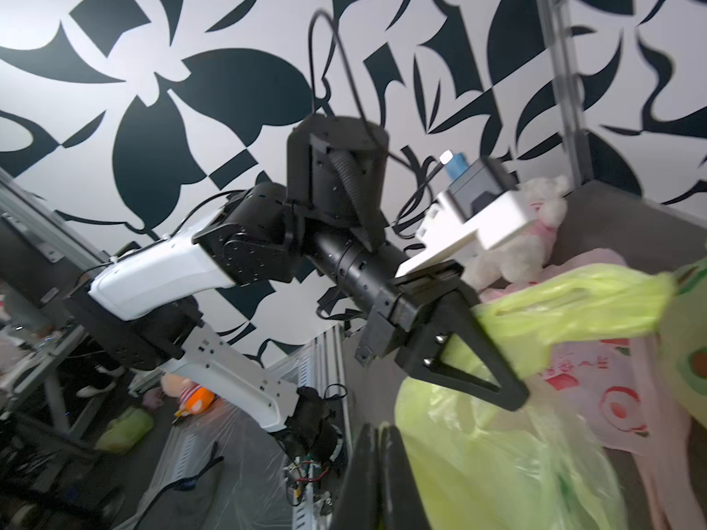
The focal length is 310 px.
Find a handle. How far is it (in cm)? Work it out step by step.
Pixel: (586, 305)
Edge pixels: (496, 344), (670, 279)
Size in the image = sqrt((670 - 496)**2 + (344 - 279)**2) = 186 px
Real size ~ 9.2 cm
Depth = focal length * real size / size in the image = 310 * 9.2 / 186 = 15.3 cm
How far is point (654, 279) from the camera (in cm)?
12.9
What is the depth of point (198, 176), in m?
0.61
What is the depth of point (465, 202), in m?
0.19
